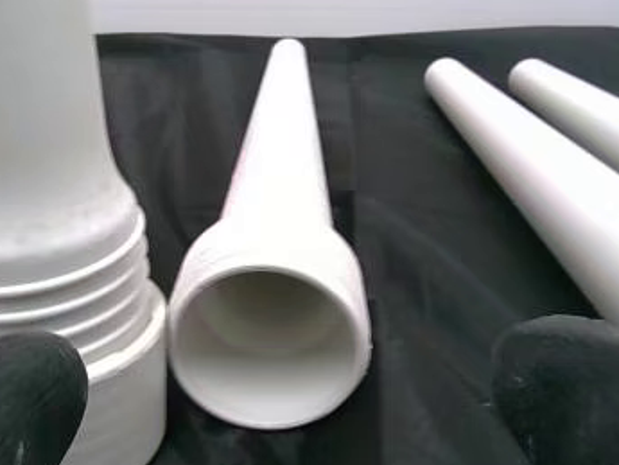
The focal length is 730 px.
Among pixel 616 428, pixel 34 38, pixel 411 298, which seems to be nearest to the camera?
pixel 616 428

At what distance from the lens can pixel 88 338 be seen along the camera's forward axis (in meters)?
0.144

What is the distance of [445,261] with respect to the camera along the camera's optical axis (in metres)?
0.277

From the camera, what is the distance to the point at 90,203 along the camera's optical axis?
14.3cm

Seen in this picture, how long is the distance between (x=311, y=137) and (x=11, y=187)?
0.608 ft

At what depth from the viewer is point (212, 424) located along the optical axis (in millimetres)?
184

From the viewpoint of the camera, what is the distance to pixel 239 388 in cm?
18.9

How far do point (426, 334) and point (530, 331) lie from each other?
0.449ft

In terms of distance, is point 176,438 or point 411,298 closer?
point 176,438

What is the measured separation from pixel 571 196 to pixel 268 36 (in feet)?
1.116

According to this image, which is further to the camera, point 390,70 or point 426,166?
point 390,70

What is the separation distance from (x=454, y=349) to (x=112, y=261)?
4.77 inches

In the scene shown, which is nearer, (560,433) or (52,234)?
(560,433)

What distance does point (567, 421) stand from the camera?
0.277 ft

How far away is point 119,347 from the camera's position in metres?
0.151

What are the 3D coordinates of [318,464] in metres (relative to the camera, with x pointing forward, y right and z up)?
(0.176, 0.002, -0.057)

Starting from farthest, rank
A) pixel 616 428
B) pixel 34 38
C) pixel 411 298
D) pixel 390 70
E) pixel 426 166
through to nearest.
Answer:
pixel 390 70 → pixel 426 166 → pixel 411 298 → pixel 34 38 → pixel 616 428

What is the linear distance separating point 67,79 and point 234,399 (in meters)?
0.091

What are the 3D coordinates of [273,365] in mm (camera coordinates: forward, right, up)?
(198, -10, -37)

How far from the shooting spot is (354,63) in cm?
54.4

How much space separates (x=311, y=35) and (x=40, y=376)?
502mm

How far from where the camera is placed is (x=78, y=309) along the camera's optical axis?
14.0 centimetres

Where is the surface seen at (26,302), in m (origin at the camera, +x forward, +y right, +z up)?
(0.136, -0.056, -0.014)
